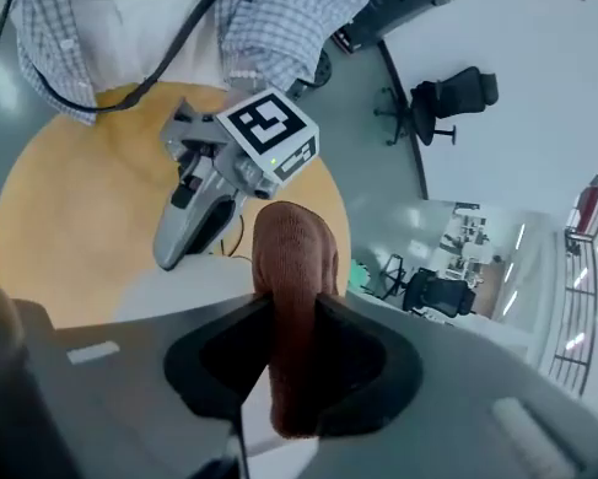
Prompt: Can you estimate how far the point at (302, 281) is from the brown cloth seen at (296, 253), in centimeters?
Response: 1.6

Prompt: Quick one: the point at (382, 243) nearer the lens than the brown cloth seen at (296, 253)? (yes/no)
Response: no

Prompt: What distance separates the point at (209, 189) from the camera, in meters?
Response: 0.150

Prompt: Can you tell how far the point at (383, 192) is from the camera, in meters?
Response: 1.851

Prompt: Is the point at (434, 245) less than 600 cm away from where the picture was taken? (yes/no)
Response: yes

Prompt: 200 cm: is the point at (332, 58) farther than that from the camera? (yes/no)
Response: no

